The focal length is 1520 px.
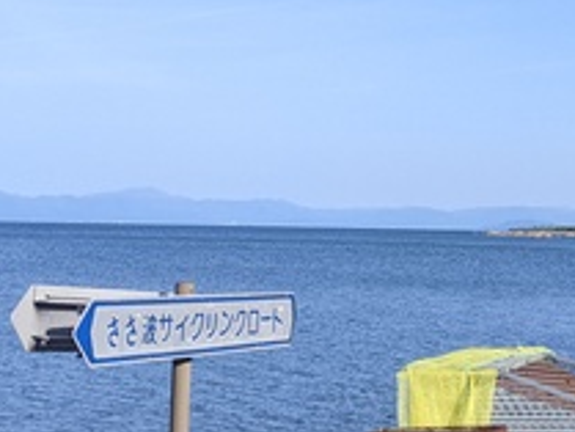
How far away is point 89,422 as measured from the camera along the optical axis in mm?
21634

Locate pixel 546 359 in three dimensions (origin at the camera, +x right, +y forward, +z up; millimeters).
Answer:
(1785, 10457, -997)

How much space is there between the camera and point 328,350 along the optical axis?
31841mm

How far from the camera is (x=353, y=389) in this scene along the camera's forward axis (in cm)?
2436

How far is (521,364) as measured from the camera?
10019 millimetres

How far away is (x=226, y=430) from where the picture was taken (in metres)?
19.6

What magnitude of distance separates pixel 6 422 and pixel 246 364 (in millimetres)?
5193

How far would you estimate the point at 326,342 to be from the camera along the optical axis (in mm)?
34197

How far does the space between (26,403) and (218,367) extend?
3158 mm

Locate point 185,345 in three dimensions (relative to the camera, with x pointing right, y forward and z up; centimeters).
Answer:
(-34, 532, -44)

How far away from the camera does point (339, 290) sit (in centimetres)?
6290

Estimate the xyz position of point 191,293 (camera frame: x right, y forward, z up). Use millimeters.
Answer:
(-332, 5491, -271)

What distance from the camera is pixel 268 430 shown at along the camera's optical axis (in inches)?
771

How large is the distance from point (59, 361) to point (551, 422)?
2017 centimetres

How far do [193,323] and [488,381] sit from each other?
422cm

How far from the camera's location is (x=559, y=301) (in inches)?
2261
